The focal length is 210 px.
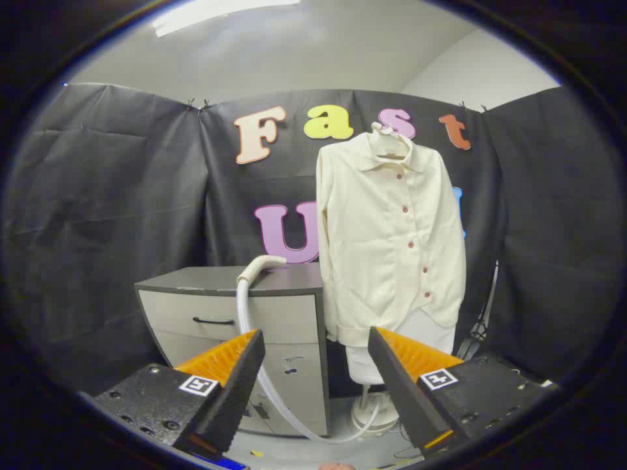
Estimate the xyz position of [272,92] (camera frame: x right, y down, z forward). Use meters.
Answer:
(-0.224, -0.877, 0.880)

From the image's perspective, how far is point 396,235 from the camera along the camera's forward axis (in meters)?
0.507

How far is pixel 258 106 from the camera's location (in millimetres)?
881

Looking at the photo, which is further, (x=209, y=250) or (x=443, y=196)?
(x=209, y=250)

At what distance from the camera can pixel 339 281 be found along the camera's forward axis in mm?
499

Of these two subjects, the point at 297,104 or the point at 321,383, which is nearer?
the point at 321,383

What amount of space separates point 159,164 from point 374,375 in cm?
114.8

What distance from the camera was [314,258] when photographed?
925 mm

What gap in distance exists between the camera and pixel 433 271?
0.498 metres

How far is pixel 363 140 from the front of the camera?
0.534 m

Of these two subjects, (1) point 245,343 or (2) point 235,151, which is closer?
(1) point 245,343

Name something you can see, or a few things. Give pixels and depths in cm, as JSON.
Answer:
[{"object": "grey cabinet", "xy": [229, 307], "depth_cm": 45.1}, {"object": "cream long-sleeved shirt", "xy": [393, 241], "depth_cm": 50.6}]

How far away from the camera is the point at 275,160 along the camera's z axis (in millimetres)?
896

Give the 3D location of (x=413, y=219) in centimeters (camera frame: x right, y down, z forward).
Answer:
(25.8, -4.8, 50.9)

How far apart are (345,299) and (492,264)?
1.001m

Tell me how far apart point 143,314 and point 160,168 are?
641 mm

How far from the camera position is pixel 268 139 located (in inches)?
34.95

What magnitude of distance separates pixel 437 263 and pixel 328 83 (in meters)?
1.174
